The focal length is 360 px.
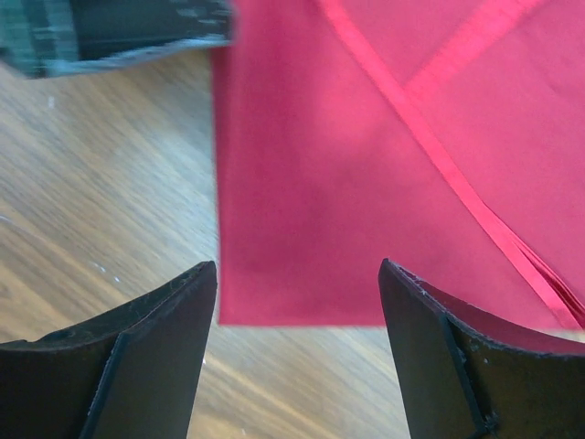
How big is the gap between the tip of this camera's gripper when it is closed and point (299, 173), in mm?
70

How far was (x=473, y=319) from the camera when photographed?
0.280ft

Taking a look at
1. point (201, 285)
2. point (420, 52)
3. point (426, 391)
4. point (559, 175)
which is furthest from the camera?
point (559, 175)

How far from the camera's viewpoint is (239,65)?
184 mm

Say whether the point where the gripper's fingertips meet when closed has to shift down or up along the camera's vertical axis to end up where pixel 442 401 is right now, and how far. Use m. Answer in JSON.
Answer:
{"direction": "down", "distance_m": 0.024}

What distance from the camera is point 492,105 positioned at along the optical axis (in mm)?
192

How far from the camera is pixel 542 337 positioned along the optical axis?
0.071 metres

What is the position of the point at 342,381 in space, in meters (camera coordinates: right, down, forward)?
(0.029, 0.107, 0.244)

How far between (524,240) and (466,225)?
3.8 centimetres

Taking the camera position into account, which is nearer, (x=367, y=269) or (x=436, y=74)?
(x=436, y=74)

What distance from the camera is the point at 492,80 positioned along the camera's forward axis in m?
0.188

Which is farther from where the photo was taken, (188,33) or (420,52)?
(420,52)

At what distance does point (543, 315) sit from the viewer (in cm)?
23.1

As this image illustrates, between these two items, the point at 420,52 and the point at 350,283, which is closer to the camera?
the point at 420,52

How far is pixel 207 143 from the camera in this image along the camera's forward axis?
0.647 ft

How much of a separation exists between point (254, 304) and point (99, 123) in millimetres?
135

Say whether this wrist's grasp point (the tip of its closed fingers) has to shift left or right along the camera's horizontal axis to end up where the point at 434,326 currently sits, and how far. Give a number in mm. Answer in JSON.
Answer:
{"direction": "right", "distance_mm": 35}

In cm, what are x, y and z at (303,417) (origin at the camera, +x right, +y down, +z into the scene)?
(0.3, 13.6, 25.2)

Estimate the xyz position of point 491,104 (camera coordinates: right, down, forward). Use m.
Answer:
(0.103, -0.065, 0.192)

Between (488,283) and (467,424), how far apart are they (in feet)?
0.564

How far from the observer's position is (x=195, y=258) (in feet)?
0.711

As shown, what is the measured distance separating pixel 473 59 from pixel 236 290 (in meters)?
0.184

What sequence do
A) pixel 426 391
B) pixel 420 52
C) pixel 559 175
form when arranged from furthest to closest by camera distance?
pixel 559 175, pixel 420 52, pixel 426 391

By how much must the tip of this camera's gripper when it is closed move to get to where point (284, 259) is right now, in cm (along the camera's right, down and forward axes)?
(-0.8, 0.2, 6.7)

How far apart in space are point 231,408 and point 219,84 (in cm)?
21.1

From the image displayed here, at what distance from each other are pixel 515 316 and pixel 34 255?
0.998 ft

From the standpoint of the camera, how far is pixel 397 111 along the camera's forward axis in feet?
0.631
